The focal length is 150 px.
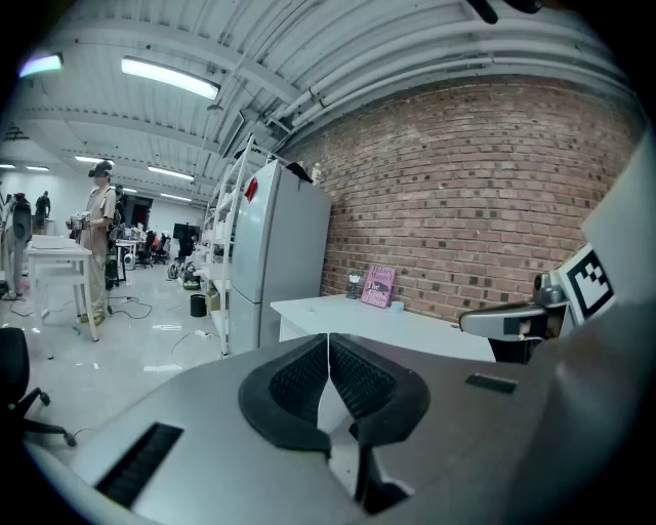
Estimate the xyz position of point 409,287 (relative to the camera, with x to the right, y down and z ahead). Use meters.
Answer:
(0.485, 0.164, 0.830)

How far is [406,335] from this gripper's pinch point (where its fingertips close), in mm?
552

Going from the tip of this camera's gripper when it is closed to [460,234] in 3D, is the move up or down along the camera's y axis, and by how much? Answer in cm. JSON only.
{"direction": "up", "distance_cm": 18.7}

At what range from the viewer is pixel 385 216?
966 mm

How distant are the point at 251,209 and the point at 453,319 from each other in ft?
4.41

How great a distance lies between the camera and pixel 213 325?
5.089 feet

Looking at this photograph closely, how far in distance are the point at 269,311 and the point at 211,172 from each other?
4254mm

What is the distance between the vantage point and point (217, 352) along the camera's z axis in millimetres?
1128

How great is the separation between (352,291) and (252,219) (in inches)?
30.97

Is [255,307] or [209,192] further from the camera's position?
[209,192]

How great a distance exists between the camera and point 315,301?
0.82 meters

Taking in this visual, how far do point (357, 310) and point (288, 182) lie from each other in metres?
0.84

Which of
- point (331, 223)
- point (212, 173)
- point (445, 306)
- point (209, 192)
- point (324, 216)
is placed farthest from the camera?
point (209, 192)

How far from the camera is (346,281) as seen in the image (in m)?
1.13

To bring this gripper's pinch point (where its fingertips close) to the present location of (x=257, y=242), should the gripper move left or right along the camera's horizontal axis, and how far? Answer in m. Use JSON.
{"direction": "left", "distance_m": 0.385}

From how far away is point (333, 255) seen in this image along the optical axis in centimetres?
122.8

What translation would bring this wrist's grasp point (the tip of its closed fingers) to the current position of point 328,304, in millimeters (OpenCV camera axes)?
(5, 189, 711)

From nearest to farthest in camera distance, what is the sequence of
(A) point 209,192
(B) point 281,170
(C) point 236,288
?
(B) point 281,170
(C) point 236,288
(A) point 209,192

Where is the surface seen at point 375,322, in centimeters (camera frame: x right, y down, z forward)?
(21.5, 27.4, 62.7)

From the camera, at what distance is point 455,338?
0.47 meters

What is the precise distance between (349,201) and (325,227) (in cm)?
28.0

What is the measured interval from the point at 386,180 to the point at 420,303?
82.4cm

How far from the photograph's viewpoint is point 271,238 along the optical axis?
0.85m

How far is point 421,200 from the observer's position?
2.668 ft

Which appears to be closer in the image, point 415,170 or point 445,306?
point 445,306

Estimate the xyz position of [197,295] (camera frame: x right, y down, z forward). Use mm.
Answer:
(-1747, 495, 1716)

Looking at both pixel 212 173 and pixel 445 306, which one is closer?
pixel 445 306
